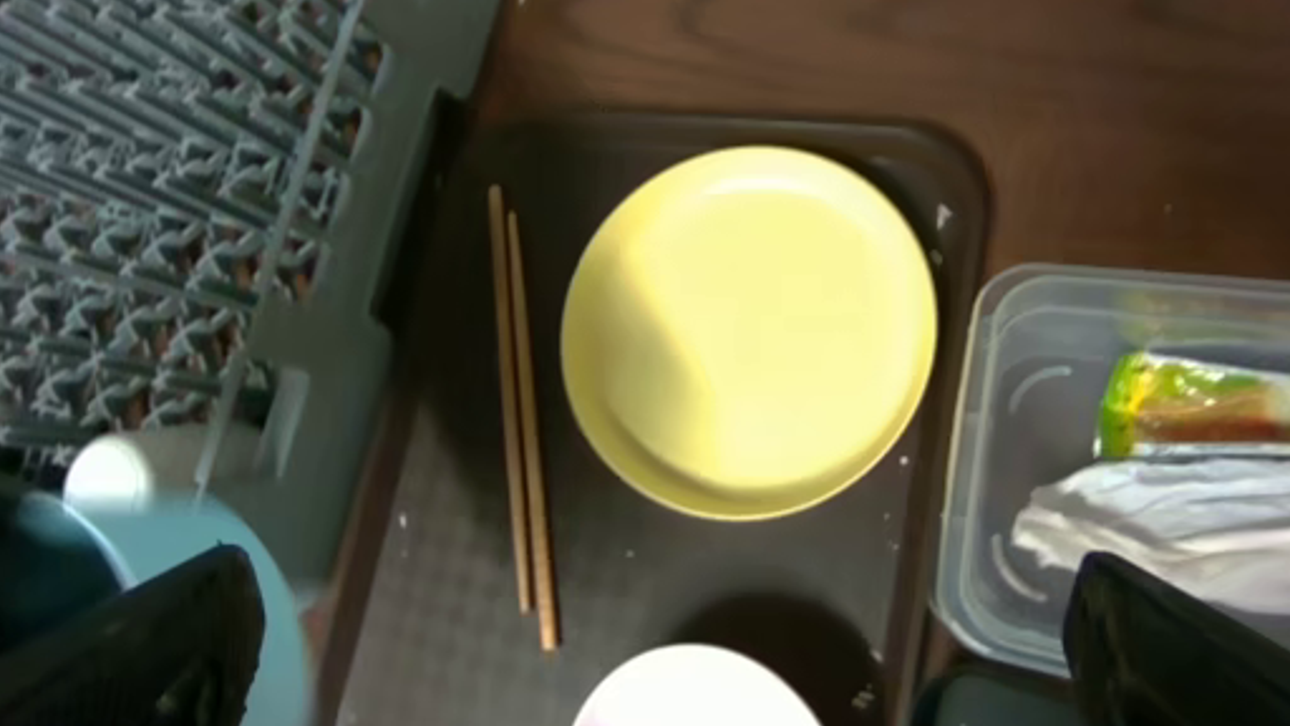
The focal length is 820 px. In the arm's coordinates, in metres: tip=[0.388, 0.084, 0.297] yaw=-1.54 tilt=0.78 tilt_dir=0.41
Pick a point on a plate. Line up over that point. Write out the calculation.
Plate: pixel (747, 336)
Spot straight below the gripper: (883, 578)
Error right in the picture ≈ -0.059 m
Error up in the picture ≈ 0.116 m
Picture right, in the arm's axes = (cos(yaw), sin(yaw)) = (cos(-1.54), sin(-1.54)) = (0.031, -1.000)
Picture up, in the arm's axes = (-sin(yaw), cos(yaw)) = (1.000, 0.031)
Move = error right * picture right + error up * picture up = -0.059 * (0.031, -1.000) + 0.116 * (1.000, 0.031) = (0.114, 0.063) m
Goal = tip + move = (0.388, 0.084) + (0.114, 0.063) = (0.502, 0.147) m
Distance to move = sqrt(0.114^2 + 0.063^2) = 0.130 m
Already lined up (within 0.02 m)? 0.130 >= 0.02, so no
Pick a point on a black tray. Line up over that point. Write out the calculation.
Black tray: pixel (797, 588)
Spot straight below the gripper: (883, 578)
Error right in the picture ≈ -0.039 m
Error up in the picture ≈ -0.005 m
Picture right, in the arm's axes = (cos(yaw), sin(yaw)) = (cos(-1.54), sin(-1.54)) = (0.031, -1.000)
Picture up, in the arm's axes = (-sin(yaw), cos(yaw)) = (1.000, 0.031)
Move = error right * picture right + error up * picture up = -0.039 * (0.031, -1.000) + (-0.005) * (1.000, 0.031) = (-0.006, 0.039) m
Goal = tip + move = (0.388, 0.084) + (-0.006, 0.039) = (0.382, 0.123) m
Distance to move = sqrt((-0.006)^2 + 0.039^2) = 0.039 m
Already lined up (within 0.02 m)? 0.039 >= 0.02, so no
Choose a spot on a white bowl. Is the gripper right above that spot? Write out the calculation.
White bowl: pixel (691, 714)
Spot straight below the gripper: (883, 578)
Error right in the picture ≈ -0.085 m
Error up in the picture ≈ -0.059 m
Picture right, in the arm's axes = (cos(yaw), sin(yaw)) = (cos(-1.54), sin(-1.54)) = (0.031, -1.000)
Picture up, in the arm's axes = (-sin(yaw), cos(yaw)) = (1.000, 0.031)
Move = error right * picture right + error up * picture up = -0.085 * (0.031, -1.000) + (-0.059) * (1.000, 0.031) = (-0.062, 0.083) m
Goal = tip + move = (0.388, 0.084) + (-0.062, 0.083) = (0.326, 0.167) m
Distance to move = sqrt((-0.062)^2 + 0.083^2) = 0.104 m
Lined up (within 0.02 m)? 0.104 >= 0.02, so no
